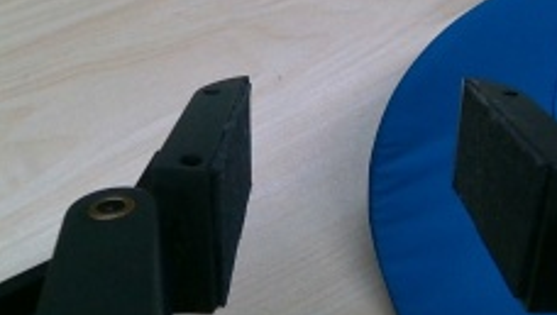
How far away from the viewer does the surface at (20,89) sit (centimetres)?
21.0
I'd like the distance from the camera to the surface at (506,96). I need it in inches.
3.8
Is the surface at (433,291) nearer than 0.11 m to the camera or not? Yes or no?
No.
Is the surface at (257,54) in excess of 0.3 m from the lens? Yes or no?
No.
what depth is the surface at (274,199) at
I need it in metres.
0.182
